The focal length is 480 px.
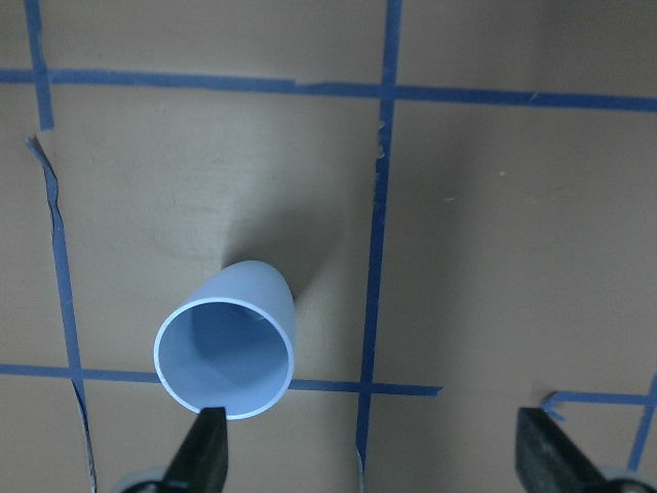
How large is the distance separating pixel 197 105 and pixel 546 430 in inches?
11.61

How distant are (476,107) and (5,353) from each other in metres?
0.421

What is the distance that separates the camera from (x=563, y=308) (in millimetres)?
382

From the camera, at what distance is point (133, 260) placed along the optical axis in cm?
37.0

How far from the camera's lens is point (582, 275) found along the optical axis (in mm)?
372

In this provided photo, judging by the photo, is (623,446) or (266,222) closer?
(266,222)

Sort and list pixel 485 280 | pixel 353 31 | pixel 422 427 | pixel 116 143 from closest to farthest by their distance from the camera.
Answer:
pixel 353 31 → pixel 116 143 → pixel 485 280 → pixel 422 427

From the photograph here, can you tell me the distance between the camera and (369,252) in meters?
0.367

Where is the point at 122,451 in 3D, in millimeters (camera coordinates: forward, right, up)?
(433, -194, -186)

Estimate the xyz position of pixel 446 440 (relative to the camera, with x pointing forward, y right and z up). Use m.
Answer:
(0.426, 0.096, -0.172)

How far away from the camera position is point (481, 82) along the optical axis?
324 mm

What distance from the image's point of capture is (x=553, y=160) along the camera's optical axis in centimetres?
34.2

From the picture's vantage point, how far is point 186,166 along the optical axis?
34.5 cm

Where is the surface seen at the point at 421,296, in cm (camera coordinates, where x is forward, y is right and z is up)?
(37.9, 6.6, -4.0)

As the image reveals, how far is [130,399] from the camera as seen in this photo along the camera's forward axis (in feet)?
1.360

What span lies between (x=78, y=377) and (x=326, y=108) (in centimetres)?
30.6

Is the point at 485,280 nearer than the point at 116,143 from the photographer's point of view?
No

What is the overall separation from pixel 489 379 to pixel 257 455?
216mm

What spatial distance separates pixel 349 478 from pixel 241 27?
38.5cm

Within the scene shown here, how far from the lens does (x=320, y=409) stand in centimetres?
41.6

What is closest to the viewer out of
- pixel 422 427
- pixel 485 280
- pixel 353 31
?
pixel 353 31

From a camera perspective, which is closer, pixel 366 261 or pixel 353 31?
pixel 353 31

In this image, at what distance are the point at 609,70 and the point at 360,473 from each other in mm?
382
